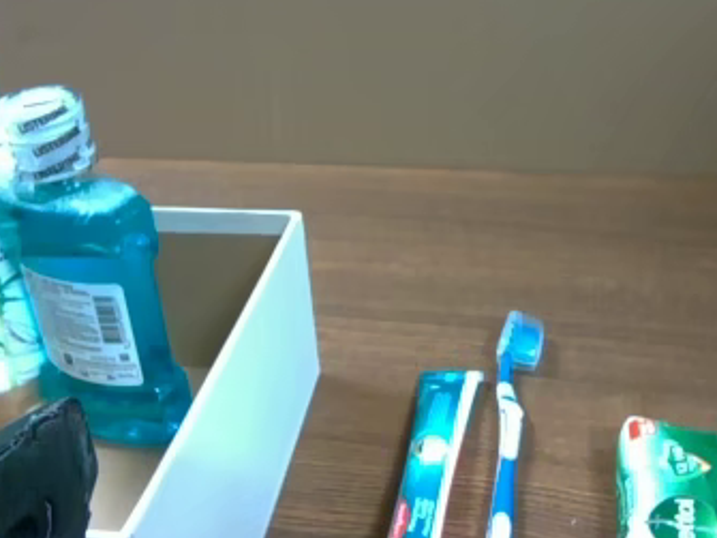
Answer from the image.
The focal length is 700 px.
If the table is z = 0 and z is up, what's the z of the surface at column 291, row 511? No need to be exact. Its height is 0.00 meters.
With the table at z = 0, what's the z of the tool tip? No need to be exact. The drop is 0.19 meters.
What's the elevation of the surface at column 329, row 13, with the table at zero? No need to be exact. Its height is 0.14 meters.
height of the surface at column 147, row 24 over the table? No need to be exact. It's 0.13 meters up.
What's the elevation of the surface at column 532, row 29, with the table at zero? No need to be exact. Its height is 0.13 meters.
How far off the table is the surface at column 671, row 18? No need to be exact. Its height is 0.14 meters.
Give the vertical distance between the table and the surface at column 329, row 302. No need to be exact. It's 0.00 meters up.
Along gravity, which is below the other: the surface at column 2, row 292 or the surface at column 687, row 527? It's the surface at column 687, row 527.
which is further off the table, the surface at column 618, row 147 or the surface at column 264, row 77 It's the surface at column 264, row 77.
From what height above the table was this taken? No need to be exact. It's 0.26 meters up.
